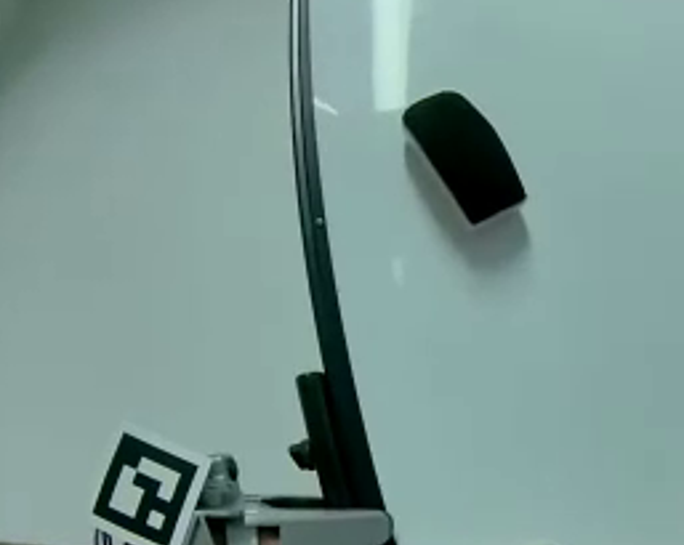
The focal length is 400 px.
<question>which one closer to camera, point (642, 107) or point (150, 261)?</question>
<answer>point (642, 107)</answer>
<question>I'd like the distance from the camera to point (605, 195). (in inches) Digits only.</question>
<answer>11.5</answer>
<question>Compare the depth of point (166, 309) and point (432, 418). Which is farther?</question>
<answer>point (166, 309)</answer>
